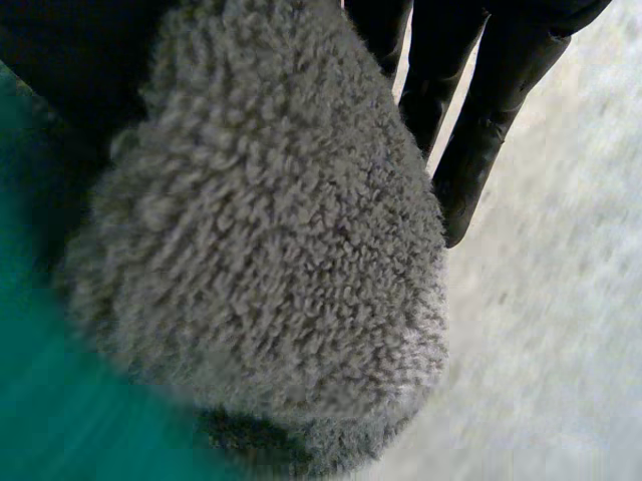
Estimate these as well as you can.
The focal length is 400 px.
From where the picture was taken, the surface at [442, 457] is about 45.7 cm away.
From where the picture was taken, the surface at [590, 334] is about 51.1 cm away.
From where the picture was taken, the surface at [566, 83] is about 61.0 cm away.
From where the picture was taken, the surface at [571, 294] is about 53.5 cm away.
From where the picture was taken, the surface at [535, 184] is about 58.7 cm away.
